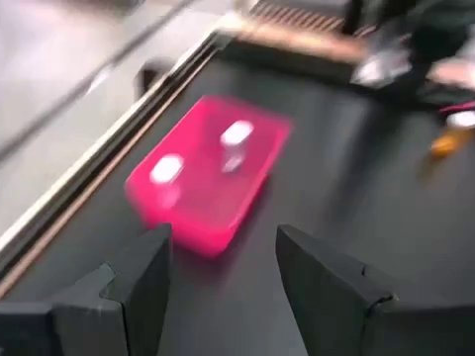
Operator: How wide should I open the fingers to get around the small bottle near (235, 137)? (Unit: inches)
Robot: 1.3in
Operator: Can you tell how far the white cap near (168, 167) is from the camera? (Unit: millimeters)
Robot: 362mm
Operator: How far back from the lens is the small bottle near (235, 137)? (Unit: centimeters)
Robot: 40.0cm
